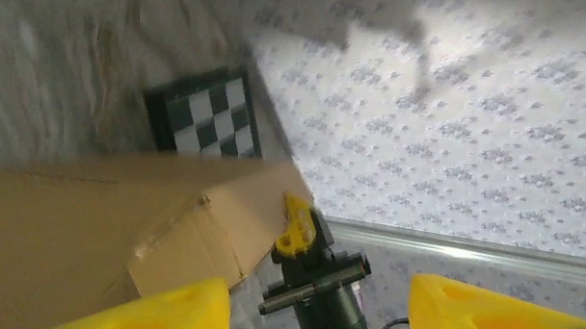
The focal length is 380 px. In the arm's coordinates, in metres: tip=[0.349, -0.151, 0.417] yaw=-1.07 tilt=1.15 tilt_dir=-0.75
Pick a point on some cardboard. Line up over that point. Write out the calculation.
Cardboard: pixel (223, 223)
Where the gripper would land: left of the image
Offset right in the image: about 0.083 m
Offset up in the image: about -0.023 m
Image right, in the arm's axes = (cos(yaw), sin(yaw)) = (cos(-1.07), sin(-1.07)) = (0.480, -0.877)
Image up, in the arm's axes = (-sin(yaw), cos(yaw)) = (0.877, 0.480)
Move = offset right * image right + offset up * image up = 0.083 * (0.480, -0.877) + (-0.023) * (0.877, 0.480) = (0.020, -0.084) m
New position = tip + move = (0.349, -0.151) + (0.020, -0.084) = (0.369, -0.235) m
Distance to move = sqrt(0.020^2 + (-0.084)^2) = 0.086 m
Lined up already (within 0.02 m)? 0.086 >= 0.02, so no
